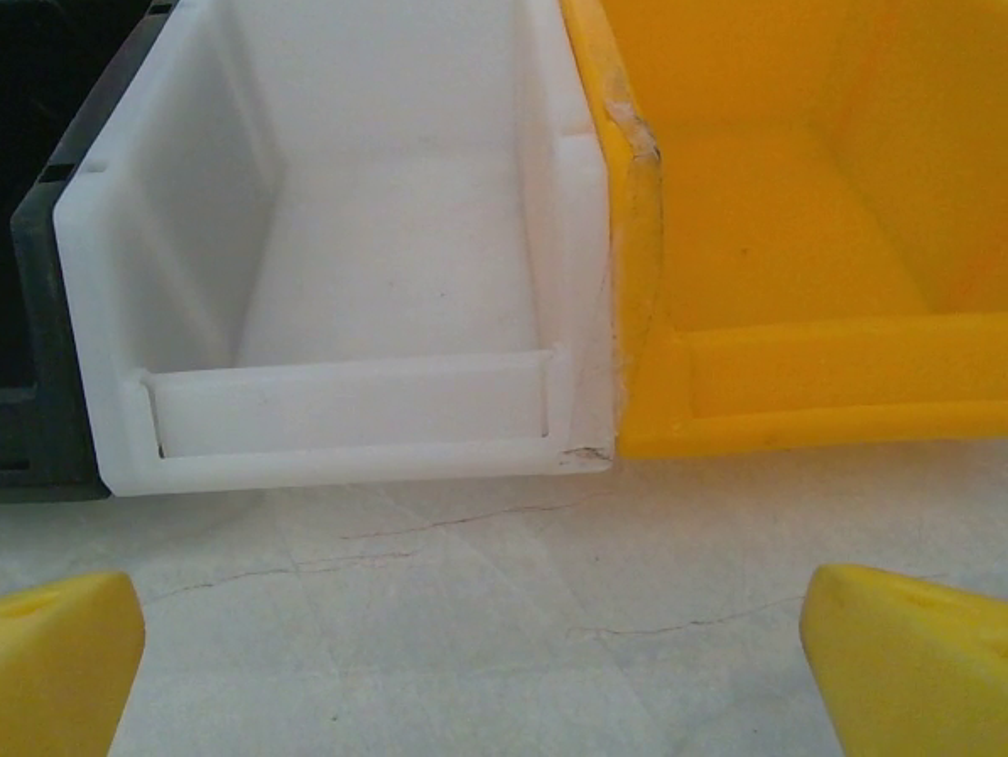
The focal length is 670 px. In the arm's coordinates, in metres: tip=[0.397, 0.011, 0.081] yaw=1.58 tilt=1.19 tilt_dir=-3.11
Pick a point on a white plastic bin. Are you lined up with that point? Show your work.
White plastic bin: pixel (330, 223)
Where the gripper would land if lowered straight down: (491, 724)
Gap right in the picture ≈ -0.056 m
Gap up in the picture ≈ 0.176 m
Picture right, in the arm's axes = (cos(yaw), sin(yaw)) = (cos(1.58), sin(1.58)) = (-0.009, 1.000)
Picture up, in the arm's axes = (-sin(yaw), cos(yaw)) = (-1.000, -0.009)
Move = gap right · picture right + gap up · picture up = -0.056 · (-0.009, 1.000) + 0.176 · (-1.000, -0.009) = (-0.175, -0.058) m
Goal = tip + move = (0.397, 0.011) + (-0.175, -0.058) = (0.222, -0.047) m
Distance to move = √((-0.175)² + (-0.058)²) = 0.184 m
Lined up (within 0.02 m)? 0.184 ≥ 0.02, so no
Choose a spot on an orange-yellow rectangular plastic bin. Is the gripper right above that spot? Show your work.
Orange-yellow rectangular plastic bin: pixel (799, 105)
Where the gripper would land if lowered straight down: (491, 724)
Gap right in the picture ≈ 0.136 m
Gap up in the picture ≈ 0.222 m
Picture right, in the arm's axes = (cos(yaw), sin(yaw)) = (cos(1.58), sin(1.58)) = (-0.009, 1.000)
Picture up, in the arm's axes = (-sin(yaw), cos(yaw)) = (-1.000, -0.009)
Move = gap right · picture right + gap up · picture up = 0.136 · (-0.009, 1.000) + 0.222 · (-1.000, -0.009) = (-0.223, 0.134) m
Goal = tip + move = (0.397, 0.011) + (-0.223, 0.134) = (0.174, 0.145) m
Distance to move = √((-0.223)² + 0.134²) = 0.260 m
Lined up (within 0.02 m)? 0.260 ≥ 0.02, so no
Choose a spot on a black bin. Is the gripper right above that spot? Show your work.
Black bin: pixel (31, 65)
Where the gripper would land if lowered straight down: (491, 724)
Gap right in the picture ≈ -0.163 m
Gap up in the picture ≈ 0.211 m
Picture right, in the arm's axes = (cos(yaw), sin(yaw)) = (cos(1.58), sin(1.58)) = (-0.009, 1.000)
Picture up, in the arm's axes = (-sin(yaw), cos(yaw)) = (-1.000, -0.009)
Move = gap right · picture right + gap up · picture up = -0.163 · (-0.009, 1.000) + 0.211 · (-1.000, -0.009) = (-0.210, -0.165) m
Goal = tip + move = (0.397, 0.011) + (-0.210, -0.165) = (0.187, -0.154) m
Distance to move = √((-0.210)² + (-0.165)²) = 0.267 m
Lined up (within 0.02 m)? 0.267 ≥ 0.02, so no
